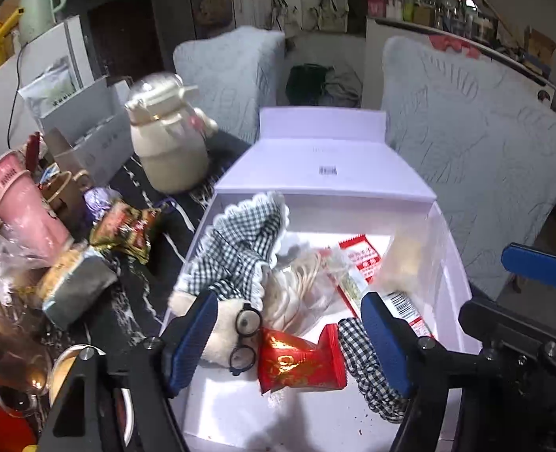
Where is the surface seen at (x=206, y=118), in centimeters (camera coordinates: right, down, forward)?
(-9.7, -14.5, 29.5)

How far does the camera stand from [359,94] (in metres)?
1.52

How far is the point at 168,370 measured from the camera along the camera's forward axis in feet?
0.21

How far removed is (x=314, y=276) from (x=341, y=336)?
6.0 cm

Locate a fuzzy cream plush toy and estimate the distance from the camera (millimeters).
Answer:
[225, 338], 136 millimeters

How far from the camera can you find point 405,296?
18.8 centimetres

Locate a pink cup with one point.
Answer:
(23, 214)

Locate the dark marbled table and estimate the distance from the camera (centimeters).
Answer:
(142, 290), 22.6 centimeters

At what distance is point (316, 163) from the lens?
0.27m

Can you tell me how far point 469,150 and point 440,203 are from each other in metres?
0.12

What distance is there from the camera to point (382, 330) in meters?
0.09

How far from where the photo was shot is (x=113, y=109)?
41.4cm

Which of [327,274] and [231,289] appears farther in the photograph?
[327,274]

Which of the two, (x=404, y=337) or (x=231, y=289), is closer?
(x=404, y=337)

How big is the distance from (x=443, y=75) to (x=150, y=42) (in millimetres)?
3654

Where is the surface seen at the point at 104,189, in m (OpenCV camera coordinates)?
(-0.270, -0.058, 0.302)

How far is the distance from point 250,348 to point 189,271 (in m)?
0.07

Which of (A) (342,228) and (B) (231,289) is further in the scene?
(A) (342,228)

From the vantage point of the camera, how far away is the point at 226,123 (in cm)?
48.9

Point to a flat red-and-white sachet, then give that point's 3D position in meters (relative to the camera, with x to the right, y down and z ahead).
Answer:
(361, 258), at (0.080, 0.031, 0.221)

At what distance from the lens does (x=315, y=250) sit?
237 mm

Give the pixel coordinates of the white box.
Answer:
(327, 436)

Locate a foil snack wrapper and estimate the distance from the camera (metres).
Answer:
(128, 226), 0.239 metres
